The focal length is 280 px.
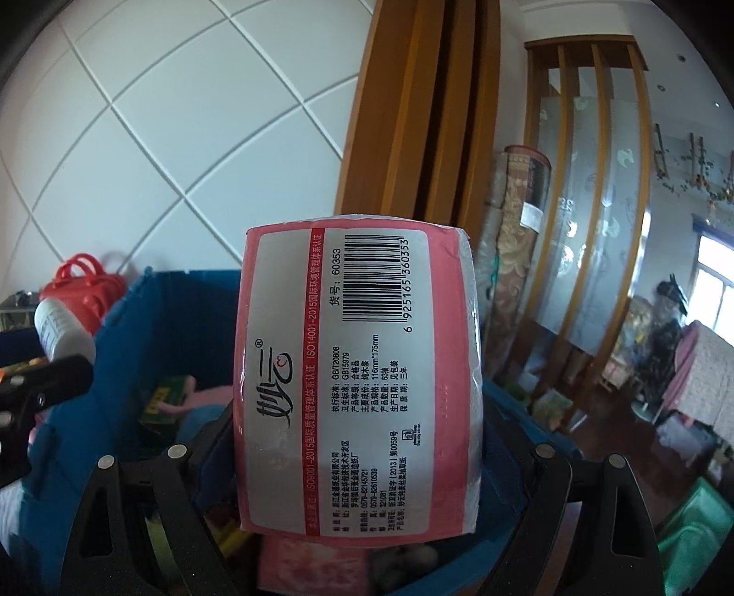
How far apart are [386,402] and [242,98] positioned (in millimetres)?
847

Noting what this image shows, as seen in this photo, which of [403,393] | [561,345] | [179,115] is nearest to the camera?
[403,393]

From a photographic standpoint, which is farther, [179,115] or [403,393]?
[179,115]

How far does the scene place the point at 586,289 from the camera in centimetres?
88.8

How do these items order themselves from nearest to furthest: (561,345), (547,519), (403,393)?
1. (547,519)
2. (403,393)
3. (561,345)

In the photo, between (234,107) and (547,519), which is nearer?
(547,519)

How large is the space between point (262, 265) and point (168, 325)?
1.725ft

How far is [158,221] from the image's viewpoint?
0.603 meters

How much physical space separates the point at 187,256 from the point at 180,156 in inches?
11.28

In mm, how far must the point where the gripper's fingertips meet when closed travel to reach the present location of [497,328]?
1067

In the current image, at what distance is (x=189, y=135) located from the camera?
21.49 inches

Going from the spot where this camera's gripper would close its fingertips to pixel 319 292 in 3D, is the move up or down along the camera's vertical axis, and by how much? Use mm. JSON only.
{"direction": "up", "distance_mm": 43}

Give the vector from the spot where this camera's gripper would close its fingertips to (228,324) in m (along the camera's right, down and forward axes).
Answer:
(-0.276, -0.011, 0.410)

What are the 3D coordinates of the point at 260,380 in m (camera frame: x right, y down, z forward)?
(-0.032, 0.022, 0.085)

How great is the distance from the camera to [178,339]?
49.6 cm

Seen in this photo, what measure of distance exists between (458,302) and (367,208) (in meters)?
0.706

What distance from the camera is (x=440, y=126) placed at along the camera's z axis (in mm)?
687

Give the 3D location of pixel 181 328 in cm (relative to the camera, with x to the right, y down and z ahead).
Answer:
(-36.7, 3.2, 49.4)

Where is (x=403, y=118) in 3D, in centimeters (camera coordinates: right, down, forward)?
(11.3, -53.3, 63.7)

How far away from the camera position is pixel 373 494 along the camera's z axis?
0.250ft

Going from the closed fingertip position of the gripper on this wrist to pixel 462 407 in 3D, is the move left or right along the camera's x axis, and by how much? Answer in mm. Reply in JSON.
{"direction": "right", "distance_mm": 32}

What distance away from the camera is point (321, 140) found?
706mm

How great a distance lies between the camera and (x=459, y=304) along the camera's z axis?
0.302 ft

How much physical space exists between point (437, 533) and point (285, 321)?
0.296ft

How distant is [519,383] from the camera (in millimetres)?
1243

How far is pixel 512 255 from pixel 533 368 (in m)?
0.653
